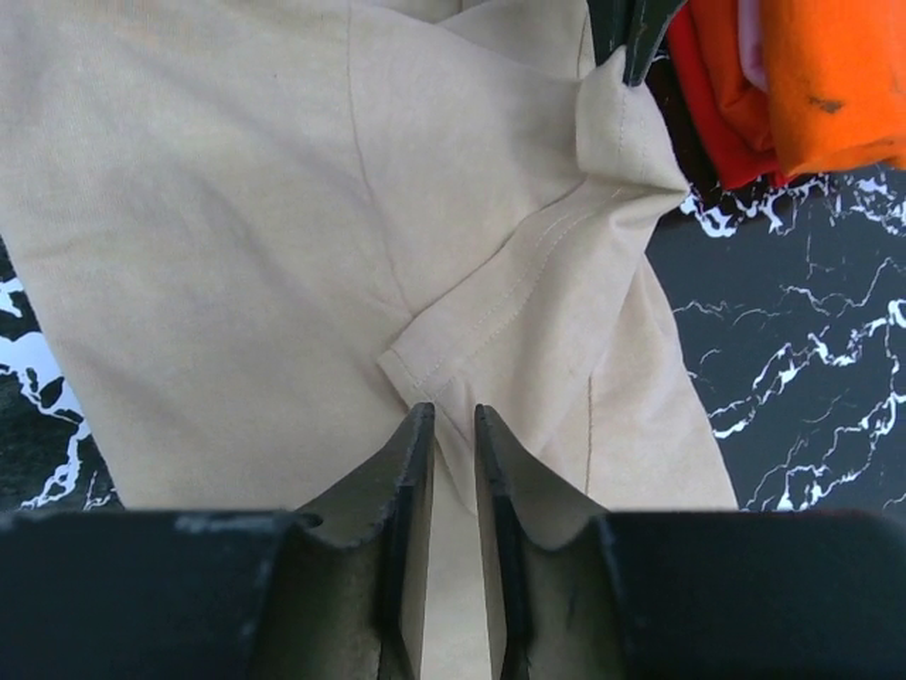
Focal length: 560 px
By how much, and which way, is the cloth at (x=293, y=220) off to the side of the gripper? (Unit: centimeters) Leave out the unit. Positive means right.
-4.8
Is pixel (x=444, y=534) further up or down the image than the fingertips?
down
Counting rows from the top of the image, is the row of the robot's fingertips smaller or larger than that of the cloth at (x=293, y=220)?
larger
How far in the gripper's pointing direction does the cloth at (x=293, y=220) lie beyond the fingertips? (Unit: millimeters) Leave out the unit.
56
